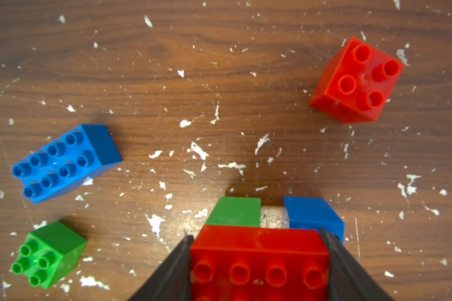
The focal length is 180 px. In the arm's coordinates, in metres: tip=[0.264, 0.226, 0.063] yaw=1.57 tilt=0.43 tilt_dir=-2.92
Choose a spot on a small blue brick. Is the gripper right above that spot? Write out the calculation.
Small blue brick: at (310, 213)
Where the gripper would land: (253, 245)
Offset right in the picture ~ 0.034 m
Offset up in the picture ~ 0.010 m
Picture right, in the arm's axes = (cos(yaw), sin(yaw)) = (cos(1.57), sin(1.57)) = (0.001, 1.000)
Picture up, in the arm's axes = (-sin(yaw), cos(yaw)) = (-1.000, 0.001)
Move = offset right * picture right + offset up * picture up = 0.034 * (0.001, 1.000) + 0.010 * (-1.000, 0.001) = (-0.010, 0.034) m
Goal = tip + move = (0.264, 0.226) + (-0.010, 0.034) = (0.254, 0.260) m
Length of the move = sqrt((-0.010)**2 + 0.034**2) = 0.035 m
Lined up (within 0.02 m)? 0.035 >= 0.02, so no
